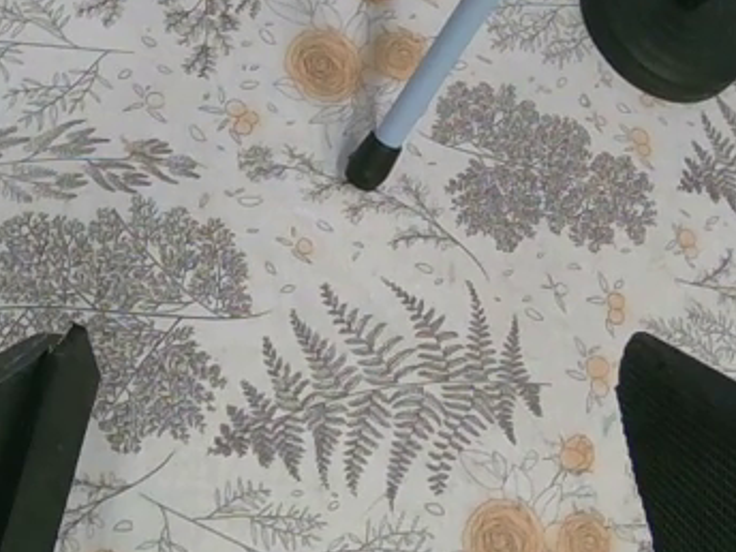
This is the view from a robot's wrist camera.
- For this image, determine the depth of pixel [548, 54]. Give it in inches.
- The camera is 19.4 in from pixel [548, 54].
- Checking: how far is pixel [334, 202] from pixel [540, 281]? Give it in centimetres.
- My estimate is 11.0 cm.
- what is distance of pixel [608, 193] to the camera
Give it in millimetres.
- About 482 mm from the camera.
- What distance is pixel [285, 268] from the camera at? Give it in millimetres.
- 414 mm.
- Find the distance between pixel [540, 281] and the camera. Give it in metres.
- 0.456 m, roughly.
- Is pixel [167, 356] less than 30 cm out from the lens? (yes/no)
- No.
